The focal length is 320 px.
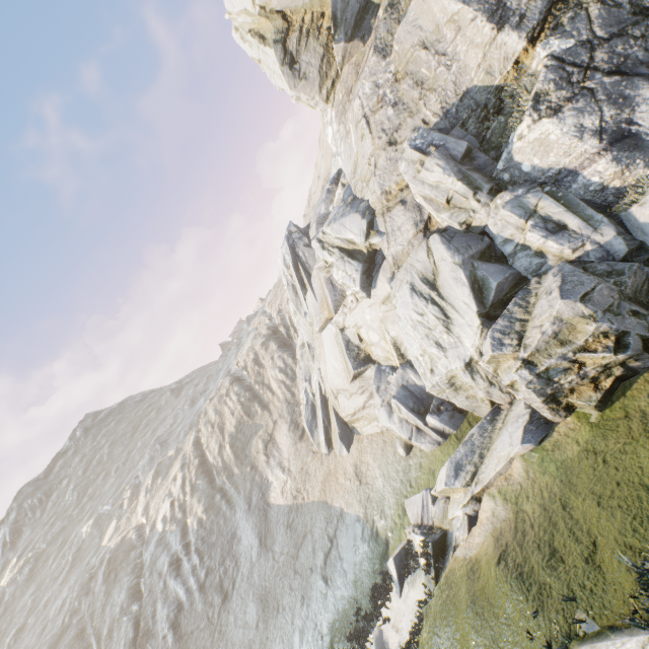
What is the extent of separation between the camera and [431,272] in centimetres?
1292

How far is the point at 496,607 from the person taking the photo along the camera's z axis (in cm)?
708

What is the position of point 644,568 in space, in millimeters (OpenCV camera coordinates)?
(4857, 3702, 4926)

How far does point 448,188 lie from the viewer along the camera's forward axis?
37.2ft

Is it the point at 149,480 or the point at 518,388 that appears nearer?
the point at 518,388

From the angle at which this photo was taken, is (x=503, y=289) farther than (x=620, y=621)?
Yes

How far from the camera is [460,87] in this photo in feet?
38.1

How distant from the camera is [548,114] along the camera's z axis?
9195 mm

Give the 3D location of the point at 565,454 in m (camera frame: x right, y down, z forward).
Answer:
(5.78, 3.12, 7.78)

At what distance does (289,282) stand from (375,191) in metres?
12.7

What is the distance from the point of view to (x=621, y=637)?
4570 millimetres

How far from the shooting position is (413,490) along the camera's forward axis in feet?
44.9

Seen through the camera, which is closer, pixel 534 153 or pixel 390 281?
pixel 534 153

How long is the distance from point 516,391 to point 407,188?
9.72 metres

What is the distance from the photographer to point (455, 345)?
11.3m

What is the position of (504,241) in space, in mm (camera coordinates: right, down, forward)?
(5820, -2672, 10492)

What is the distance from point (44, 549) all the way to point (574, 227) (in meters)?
91.6

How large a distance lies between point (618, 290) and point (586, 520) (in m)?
4.93

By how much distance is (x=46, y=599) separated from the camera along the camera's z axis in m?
44.8

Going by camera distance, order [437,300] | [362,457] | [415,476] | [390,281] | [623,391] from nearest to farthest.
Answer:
[623,391] → [437,300] → [415,476] → [390,281] → [362,457]

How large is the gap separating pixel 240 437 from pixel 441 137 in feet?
102

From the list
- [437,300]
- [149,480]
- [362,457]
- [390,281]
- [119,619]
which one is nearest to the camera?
[437,300]

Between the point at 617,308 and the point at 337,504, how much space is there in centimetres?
1658
